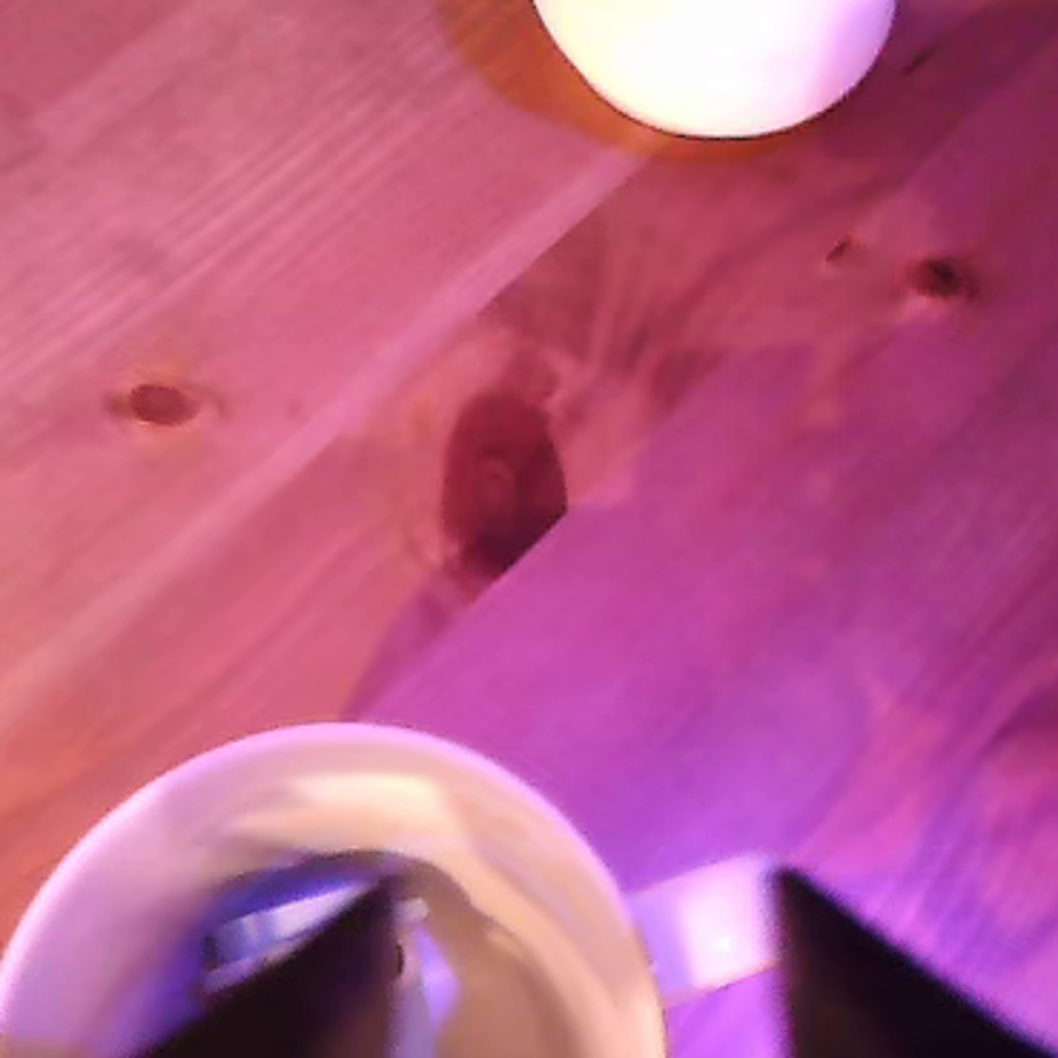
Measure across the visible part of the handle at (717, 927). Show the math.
Actual span: about 1.5 cm
Endpoints: (697, 869), (736, 980)
Span in pixels = sqrt((736 - 697)^2 + (980 - 869)^2) = 118 px
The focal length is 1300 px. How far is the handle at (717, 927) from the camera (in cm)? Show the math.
Distance = focal length * actual span / span in pixels = 1300 * 1.5 / 118 = 16.5 cm
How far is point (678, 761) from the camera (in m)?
0.244
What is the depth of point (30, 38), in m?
0.296
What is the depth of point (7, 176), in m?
0.283
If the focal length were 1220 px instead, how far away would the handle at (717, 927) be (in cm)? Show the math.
Distance = focal length * actual span / span in pixels = 1220 * 1.5 / 118 = 15.5 cm
